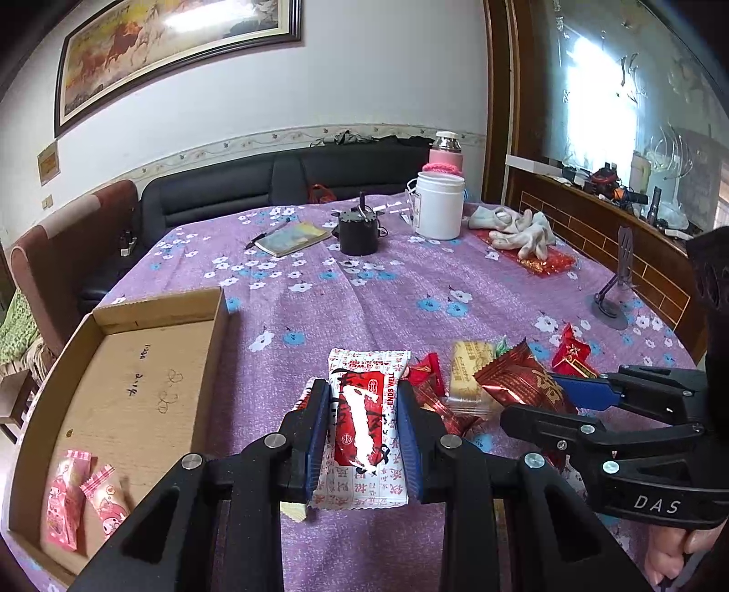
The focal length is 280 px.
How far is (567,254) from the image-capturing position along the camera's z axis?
0.372 meters

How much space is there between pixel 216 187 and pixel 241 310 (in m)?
1.289

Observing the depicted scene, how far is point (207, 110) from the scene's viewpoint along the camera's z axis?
3.703ft

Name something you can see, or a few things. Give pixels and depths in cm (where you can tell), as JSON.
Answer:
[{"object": "phone stand", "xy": [610, 307]}, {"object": "notebook", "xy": [291, 237], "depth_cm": 45.2}, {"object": "shallow cardboard box", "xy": [150, 387], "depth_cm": 19.7}, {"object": "white-and-red snack packet", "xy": [365, 419], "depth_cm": 10.7}]

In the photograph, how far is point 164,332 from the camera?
0.261 metres

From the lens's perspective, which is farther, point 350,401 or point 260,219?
point 260,219

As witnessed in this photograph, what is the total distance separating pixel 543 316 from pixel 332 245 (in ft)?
1.061

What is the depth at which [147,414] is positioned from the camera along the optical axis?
0.174 m

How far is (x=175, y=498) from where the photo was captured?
0.050 metres

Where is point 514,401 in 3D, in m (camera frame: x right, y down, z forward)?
(0.079, 0.045, 0.124)

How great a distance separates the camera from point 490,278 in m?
0.335

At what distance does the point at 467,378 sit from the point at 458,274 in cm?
18.2

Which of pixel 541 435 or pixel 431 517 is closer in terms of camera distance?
pixel 541 435

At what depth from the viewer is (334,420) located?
0.109m

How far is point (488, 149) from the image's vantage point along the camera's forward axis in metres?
1.329

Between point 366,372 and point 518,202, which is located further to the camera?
point 518,202

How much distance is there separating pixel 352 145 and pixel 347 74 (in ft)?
1.622

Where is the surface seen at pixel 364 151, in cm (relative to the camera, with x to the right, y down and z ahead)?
(2.2, -87.0, 131.9)
